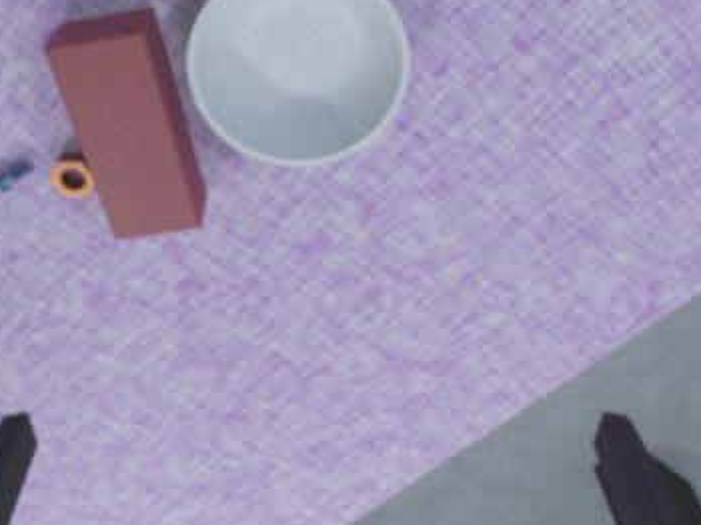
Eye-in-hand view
the block at (129, 121) left/right of gripper = left
the nut at (67, 181) offset from gripper (L/R) (meters; use signs: + is right) = -0.12
approach-axis distance from the fingertips to the bolt at (11, 177) (meters) = 0.22
the bolt at (11, 177) horizontal side vs hand = left
the block at (129, 121) approach depth from the fingertips (meters) = 0.20
the surface at (161, 441) sideways distance from gripper (meters; count right as positive) = -0.09
forward reach from the jaw tips to the bowl at (299, 61) (meters) = 0.22
